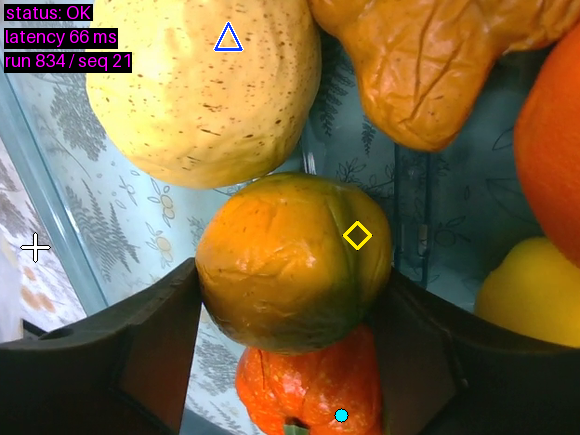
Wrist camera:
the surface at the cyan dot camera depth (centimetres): 15.1
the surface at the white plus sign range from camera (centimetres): 35.1
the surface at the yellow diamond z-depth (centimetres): 10.8
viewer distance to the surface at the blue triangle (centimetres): 9.0
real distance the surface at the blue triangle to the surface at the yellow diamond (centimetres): 6.4
